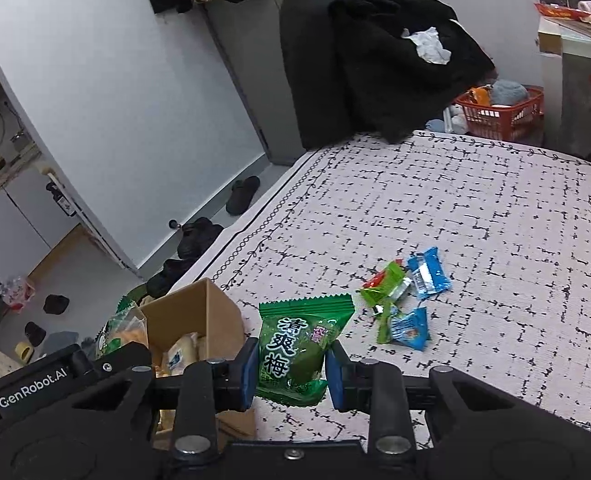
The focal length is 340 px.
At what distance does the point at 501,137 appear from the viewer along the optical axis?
0.545 meters

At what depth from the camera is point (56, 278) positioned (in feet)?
6.212

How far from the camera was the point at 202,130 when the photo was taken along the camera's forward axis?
5.045 feet

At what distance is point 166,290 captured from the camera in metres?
1.292

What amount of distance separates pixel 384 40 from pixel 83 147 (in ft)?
3.823

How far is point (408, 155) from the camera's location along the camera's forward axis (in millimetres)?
606

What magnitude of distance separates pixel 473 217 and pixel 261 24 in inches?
48.63

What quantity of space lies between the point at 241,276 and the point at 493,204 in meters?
0.412

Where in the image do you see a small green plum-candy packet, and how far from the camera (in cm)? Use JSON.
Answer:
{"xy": [300, 342], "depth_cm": 12.7}

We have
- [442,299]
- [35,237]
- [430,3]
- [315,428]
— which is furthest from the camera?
[35,237]

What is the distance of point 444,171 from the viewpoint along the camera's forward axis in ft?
1.758

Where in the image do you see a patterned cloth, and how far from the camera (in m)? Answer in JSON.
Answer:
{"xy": [489, 200], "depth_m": 0.454}

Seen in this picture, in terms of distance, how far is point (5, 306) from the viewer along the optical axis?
76.83 inches

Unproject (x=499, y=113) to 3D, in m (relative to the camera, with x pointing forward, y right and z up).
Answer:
(0.519, 0.374, 0.239)

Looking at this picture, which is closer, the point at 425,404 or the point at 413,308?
the point at 425,404

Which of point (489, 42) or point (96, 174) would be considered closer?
point (489, 42)

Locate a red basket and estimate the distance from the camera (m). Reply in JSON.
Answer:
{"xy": [500, 115], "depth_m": 0.521}

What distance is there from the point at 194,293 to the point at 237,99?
144.7 cm

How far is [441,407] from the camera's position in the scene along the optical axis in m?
0.070

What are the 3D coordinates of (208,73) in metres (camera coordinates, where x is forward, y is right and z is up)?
(1.474, -0.415, 0.807)
